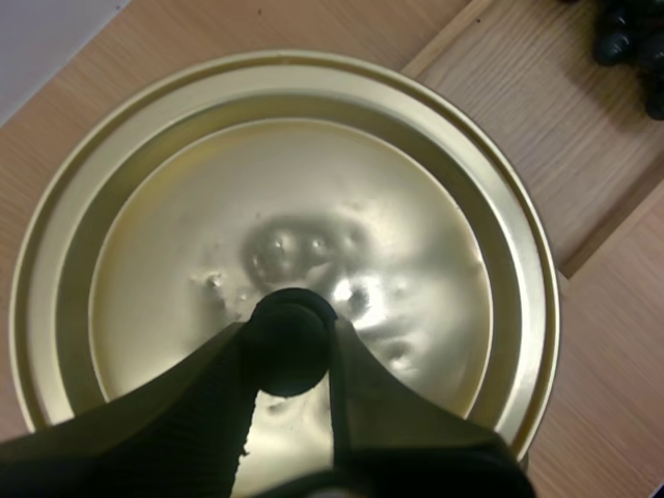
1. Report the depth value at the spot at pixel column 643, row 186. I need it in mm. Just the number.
245
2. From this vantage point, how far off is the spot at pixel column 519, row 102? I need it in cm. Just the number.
24.7
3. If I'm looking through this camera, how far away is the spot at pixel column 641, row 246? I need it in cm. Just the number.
26.1
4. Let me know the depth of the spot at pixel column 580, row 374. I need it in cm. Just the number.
25.7
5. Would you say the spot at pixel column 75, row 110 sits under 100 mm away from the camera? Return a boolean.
false
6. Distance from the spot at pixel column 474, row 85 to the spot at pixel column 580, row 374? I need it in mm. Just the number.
195
